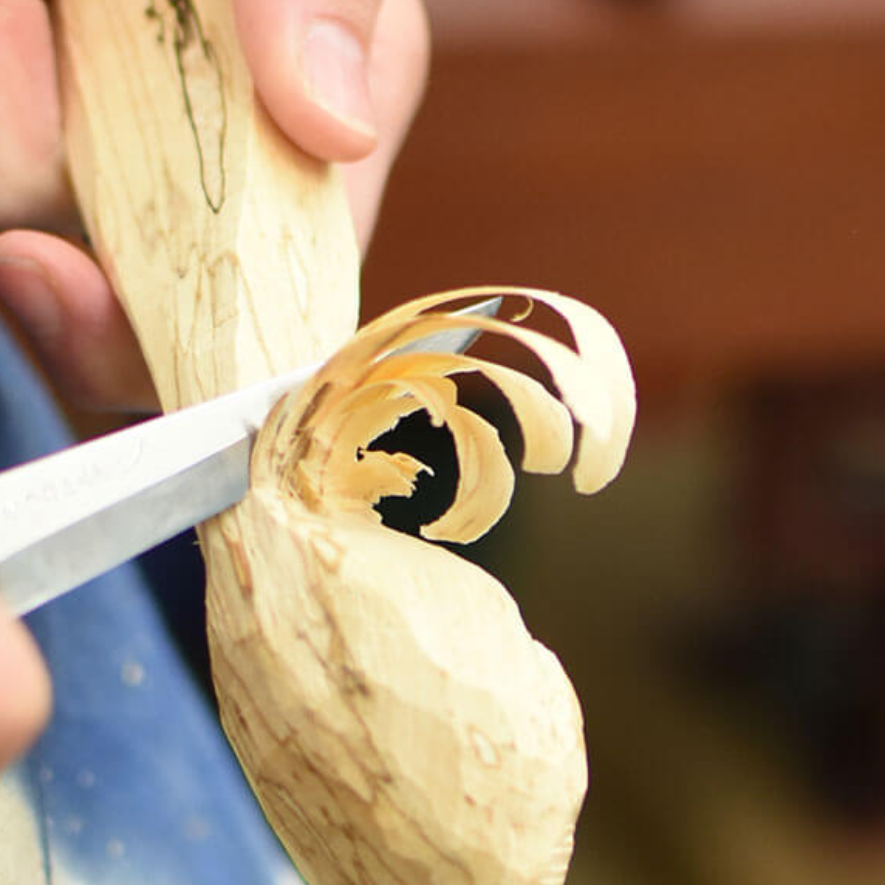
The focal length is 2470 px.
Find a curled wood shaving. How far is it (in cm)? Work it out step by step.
Location: (429, 387)
Edges: (274, 438), (632, 379)
Apparent size = √((632 - 274)² + (438 - 379)²) = 363 px
Physical size ≈ 5.4 cm
Depth = focal length · physical size / apparent size = 2470 · 5.4 / 363 = 36.7 cm
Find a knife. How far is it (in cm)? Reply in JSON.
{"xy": [105, 489], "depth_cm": 35.5}
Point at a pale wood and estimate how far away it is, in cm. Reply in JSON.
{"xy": [296, 584], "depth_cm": 36.1}
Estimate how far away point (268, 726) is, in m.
0.36
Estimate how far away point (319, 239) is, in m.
0.41
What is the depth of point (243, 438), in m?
0.38
